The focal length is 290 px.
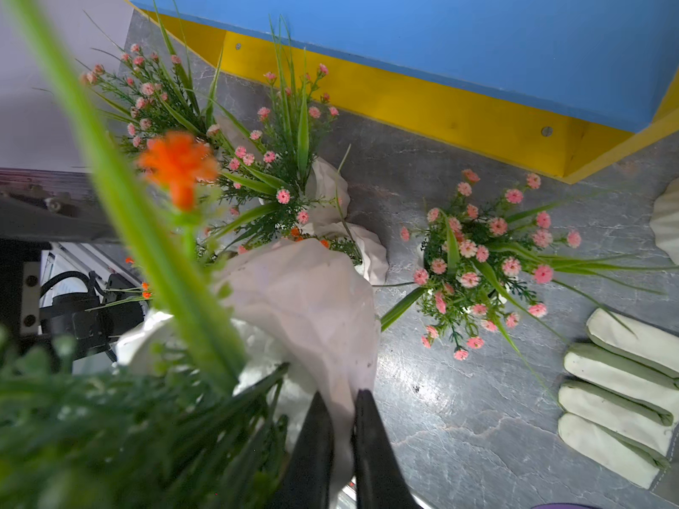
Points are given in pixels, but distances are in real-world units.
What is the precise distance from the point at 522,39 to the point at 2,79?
721 mm

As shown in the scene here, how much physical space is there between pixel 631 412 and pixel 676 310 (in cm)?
9.7

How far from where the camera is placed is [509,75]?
180 millimetres

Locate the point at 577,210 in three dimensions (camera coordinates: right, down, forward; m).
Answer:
(0.239, -0.041, 0.288)

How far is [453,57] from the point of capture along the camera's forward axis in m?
0.191

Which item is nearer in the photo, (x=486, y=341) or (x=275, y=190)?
(x=275, y=190)

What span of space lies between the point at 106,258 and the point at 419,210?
582 millimetres

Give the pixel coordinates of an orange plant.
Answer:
(303, 299)

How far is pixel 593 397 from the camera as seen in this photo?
0.907 ft

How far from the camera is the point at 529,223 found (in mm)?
191

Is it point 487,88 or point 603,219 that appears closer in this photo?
point 487,88

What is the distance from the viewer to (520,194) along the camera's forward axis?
187 mm

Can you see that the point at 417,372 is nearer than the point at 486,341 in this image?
No

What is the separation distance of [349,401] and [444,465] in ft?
1.100

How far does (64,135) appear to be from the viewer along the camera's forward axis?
533 millimetres

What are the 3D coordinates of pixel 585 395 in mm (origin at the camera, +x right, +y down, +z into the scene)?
(236, 126, 278)

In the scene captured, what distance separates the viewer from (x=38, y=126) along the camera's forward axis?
1.647 feet

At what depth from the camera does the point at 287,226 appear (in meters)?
0.249
